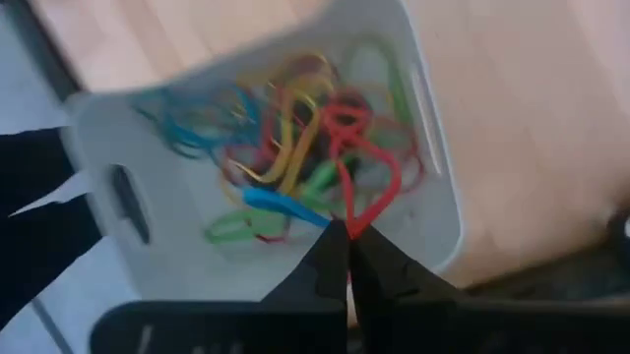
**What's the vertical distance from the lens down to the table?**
22.6 centimeters

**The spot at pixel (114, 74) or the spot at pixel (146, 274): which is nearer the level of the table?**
the spot at pixel (114, 74)

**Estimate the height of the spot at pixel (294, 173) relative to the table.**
4.6 centimeters

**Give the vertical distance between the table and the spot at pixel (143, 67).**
0.0 centimeters

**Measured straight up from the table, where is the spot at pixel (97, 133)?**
6.9 centimeters

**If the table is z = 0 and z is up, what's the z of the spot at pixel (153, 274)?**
7.0 centimeters

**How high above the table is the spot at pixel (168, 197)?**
2.9 centimeters

